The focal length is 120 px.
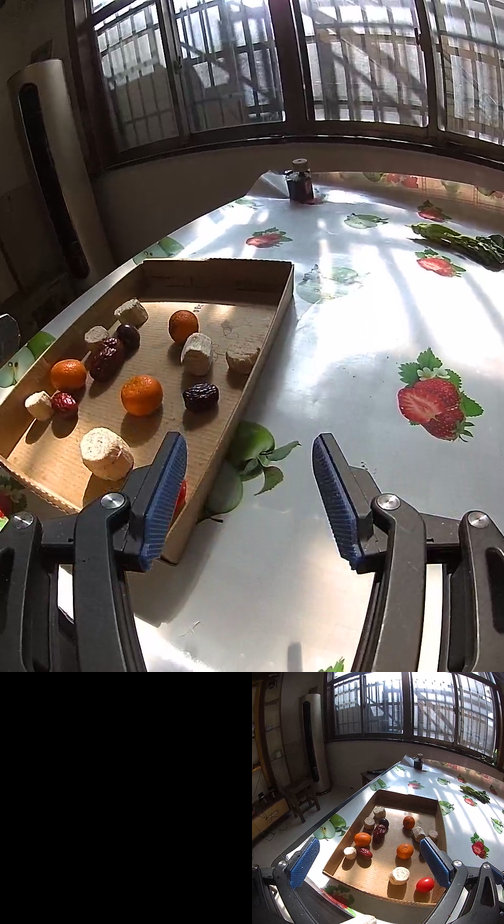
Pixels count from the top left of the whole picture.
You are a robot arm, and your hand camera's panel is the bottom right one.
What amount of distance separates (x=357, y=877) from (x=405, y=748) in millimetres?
1407

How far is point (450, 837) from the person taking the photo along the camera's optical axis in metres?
0.263

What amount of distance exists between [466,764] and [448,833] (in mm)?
1239

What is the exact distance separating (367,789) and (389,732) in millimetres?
1347

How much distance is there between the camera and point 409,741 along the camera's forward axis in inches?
50.04

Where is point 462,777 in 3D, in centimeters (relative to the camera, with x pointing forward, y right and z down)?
(61.9, 54.8, -14.0)

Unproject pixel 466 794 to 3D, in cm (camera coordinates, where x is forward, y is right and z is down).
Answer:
(46.2, 43.0, -2.2)

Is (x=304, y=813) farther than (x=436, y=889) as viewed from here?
Yes

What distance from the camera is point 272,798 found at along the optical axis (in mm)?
1127

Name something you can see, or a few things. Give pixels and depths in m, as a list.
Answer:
- dark plum (383, 822): 0.285 m
- red tomato (425, 884): 0.146 m
- shallow cardboard tray (407, 796): 0.369 m

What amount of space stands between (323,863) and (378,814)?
18.3 cm

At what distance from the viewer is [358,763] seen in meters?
1.707

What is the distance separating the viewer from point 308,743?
1.430 metres

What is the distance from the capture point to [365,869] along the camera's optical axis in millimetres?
200

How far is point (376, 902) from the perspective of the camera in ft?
0.469

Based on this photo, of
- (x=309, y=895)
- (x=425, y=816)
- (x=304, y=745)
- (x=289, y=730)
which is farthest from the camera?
(x=304, y=745)

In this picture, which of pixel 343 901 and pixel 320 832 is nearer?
pixel 343 901

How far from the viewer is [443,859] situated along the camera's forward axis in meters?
0.068
